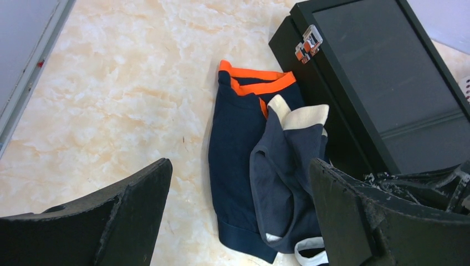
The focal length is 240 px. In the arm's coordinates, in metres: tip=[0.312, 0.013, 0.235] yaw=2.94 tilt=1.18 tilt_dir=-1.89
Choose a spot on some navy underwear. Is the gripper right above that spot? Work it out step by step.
Navy underwear: at (232, 166)
Where the gripper would land: (199, 188)
Gap right in the picture ≈ 0.043 m
Gap up in the picture ≈ 0.030 m
Picture right, in the arm's axes = (cos(yaw), sin(yaw)) = (cos(2.94), sin(2.94)) = (-0.980, 0.200)
Picture up, in the arm's axes = (-sin(yaw), cos(yaw)) = (-0.200, -0.980)
Move = gap right × picture right + gap up × picture up = 0.043 × (-0.980, 0.200) + 0.030 × (-0.200, -0.980) = (-0.048, -0.021) m
Goal = tip + move = (0.312, 0.013) + (-0.048, -0.021) = (0.264, -0.008) m
Distance to move = √((-0.048)² + (-0.021)²) = 0.052 m
Lined up (within 0.02 m)? 0.052 ≥ 0.02, so no
